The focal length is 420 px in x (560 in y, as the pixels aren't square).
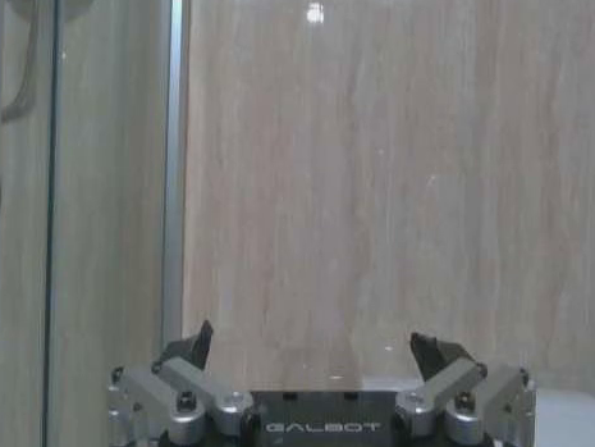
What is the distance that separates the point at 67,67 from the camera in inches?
19.55

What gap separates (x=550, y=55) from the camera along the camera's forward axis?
844mm

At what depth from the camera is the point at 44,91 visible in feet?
1.510

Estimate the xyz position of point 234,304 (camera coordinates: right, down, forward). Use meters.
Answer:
(-0.131, 0.124, 0.850)

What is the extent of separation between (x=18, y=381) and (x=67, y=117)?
0.230 meters

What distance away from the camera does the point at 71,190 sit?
1.645ft

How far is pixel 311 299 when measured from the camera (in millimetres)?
844

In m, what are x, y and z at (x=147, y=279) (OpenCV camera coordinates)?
(-0.285, 0.080, 0.779)

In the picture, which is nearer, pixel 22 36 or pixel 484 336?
pixel 22 36

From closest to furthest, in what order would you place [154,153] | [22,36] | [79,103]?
1. [22,36]
2. [79,103]
3. [154,153]

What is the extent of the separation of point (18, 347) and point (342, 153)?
0.612 m

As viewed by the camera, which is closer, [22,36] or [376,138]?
[22,36]

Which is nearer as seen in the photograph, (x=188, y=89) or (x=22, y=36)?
(x=22, y=36)

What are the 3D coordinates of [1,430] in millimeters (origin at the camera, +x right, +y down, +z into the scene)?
(-296, 155, 410)

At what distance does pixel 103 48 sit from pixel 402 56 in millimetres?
572

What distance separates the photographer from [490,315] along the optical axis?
835 millimetres

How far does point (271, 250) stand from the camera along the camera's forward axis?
85.3 cm

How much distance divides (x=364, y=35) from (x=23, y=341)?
722mm

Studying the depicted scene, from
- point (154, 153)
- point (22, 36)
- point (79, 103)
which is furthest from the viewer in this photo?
point (154, 153)

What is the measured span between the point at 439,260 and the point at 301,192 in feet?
0.987

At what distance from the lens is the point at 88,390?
1.919 ft

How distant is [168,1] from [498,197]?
0.738 metres

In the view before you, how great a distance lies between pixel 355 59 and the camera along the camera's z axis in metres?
0.862
